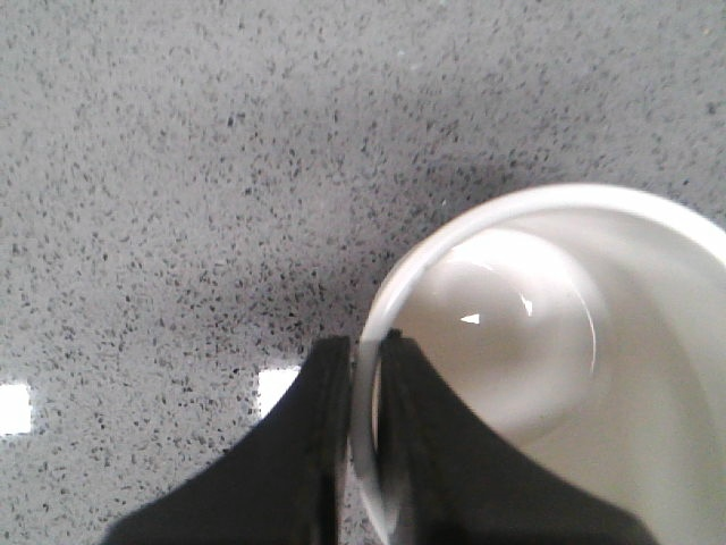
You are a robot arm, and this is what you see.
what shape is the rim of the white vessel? round
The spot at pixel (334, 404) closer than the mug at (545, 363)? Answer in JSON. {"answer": true}
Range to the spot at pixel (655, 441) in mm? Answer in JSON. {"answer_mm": 154}
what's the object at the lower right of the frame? a white cup or bowl
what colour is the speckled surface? It's grey with darker specks.
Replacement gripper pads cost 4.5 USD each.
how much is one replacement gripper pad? One replacement gripper pad costs 4.5 USD.
